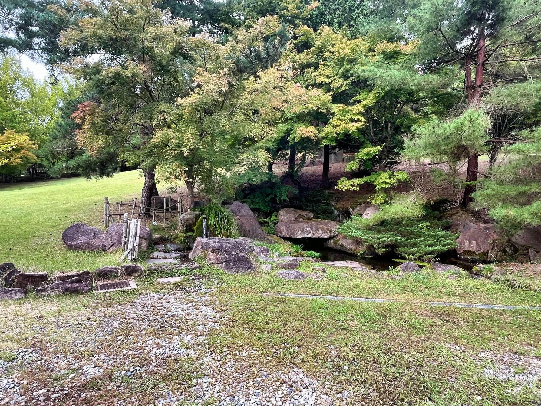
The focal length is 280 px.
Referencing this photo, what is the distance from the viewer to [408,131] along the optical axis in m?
11.2

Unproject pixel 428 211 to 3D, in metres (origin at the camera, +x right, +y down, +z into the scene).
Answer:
(5.68, 0.31, 9.91)

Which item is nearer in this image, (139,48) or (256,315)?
(256,315)

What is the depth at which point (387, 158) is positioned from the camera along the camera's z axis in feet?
38.9

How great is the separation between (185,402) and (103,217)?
32.6ft

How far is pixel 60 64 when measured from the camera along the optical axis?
7.94m

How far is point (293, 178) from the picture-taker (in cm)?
1488

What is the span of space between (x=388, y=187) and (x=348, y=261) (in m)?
5.99

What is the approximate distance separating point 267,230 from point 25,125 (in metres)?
18.6

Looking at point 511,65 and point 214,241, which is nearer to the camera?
point 214,241

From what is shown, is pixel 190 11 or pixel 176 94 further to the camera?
pixel 190 11

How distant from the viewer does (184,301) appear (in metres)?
4.57

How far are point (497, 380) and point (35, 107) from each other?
88.4 feet

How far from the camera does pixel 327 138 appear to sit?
10.9 meters

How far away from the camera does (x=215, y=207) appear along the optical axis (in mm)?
8664

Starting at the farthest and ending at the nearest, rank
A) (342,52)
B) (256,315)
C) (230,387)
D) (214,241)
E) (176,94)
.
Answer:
1. (342,52)
2. (176,94)
3. (214,241)
4. (256,315)
5. (230,387)

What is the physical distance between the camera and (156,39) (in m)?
7.36

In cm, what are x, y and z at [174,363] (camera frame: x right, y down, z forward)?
(-105, 174, 299)

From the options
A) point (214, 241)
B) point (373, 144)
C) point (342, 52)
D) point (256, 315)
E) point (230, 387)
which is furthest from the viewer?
point (373, 144)

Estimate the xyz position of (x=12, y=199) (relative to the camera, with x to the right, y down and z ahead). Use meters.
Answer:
(-12.72, -0.18, 13.61)

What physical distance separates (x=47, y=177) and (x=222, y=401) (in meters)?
30.3

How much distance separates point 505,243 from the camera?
8.33 metres

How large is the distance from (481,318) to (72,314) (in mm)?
6048
